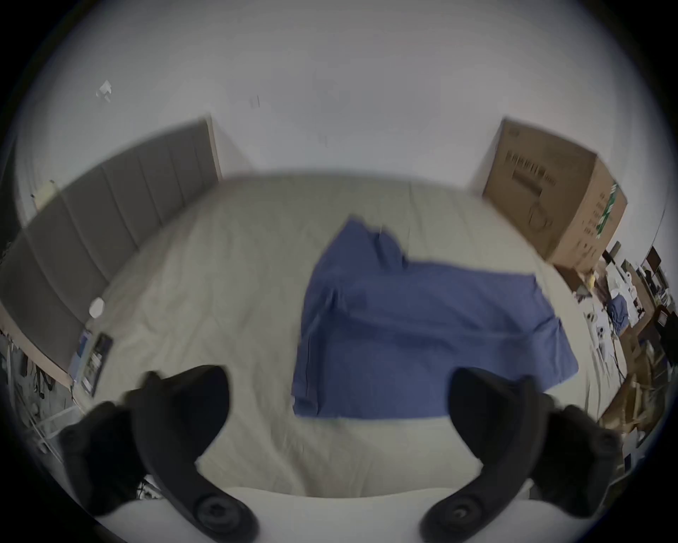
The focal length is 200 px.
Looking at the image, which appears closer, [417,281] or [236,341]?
[236,341]

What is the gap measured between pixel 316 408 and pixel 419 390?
0.145 m

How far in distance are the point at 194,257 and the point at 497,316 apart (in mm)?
702

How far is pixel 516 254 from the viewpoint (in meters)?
0.497

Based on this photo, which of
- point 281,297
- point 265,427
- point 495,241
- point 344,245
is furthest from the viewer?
point 495,241

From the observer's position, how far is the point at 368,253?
425 millimetres

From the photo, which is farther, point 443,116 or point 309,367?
point 443,116

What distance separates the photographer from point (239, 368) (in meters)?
0.251

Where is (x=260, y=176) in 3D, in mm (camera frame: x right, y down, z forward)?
(-370, -446, 825)

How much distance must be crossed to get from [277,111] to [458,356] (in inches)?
42.94

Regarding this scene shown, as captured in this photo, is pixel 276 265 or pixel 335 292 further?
pixel 276 265

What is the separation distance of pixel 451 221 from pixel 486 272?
23.7 cm

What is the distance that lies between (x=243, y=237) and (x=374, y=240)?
326mm

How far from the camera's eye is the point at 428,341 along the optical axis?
11.62 inches

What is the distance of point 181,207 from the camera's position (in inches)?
24.97

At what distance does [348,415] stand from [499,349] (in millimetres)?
293

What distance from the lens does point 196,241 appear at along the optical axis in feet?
1.500

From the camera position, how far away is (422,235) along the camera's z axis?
50.9 centimetres

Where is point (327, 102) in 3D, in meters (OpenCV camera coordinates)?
(-0.053, -0.748, 0.679)

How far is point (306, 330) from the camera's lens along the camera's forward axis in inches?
11.71

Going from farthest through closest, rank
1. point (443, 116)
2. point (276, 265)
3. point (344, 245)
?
point (443, 116) > point (344, 245) > point (276, 265)

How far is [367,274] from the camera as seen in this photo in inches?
15.33

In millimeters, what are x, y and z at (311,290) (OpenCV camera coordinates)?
(-50, 32, 358)
